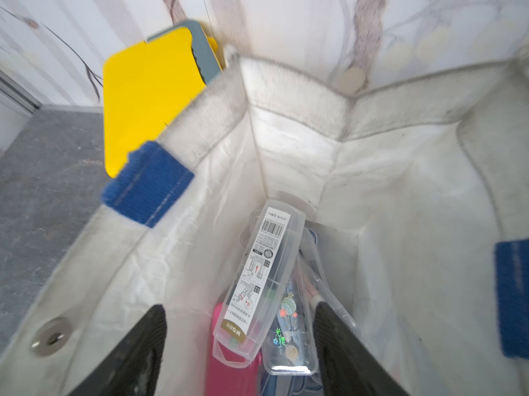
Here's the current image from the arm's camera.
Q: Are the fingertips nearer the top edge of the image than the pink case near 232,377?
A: Yes
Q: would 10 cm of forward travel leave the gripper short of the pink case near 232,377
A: No
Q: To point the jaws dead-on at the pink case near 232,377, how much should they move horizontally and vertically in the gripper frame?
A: Left 0.3 cm; down 13.6 cm
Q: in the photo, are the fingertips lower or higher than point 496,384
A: Higher
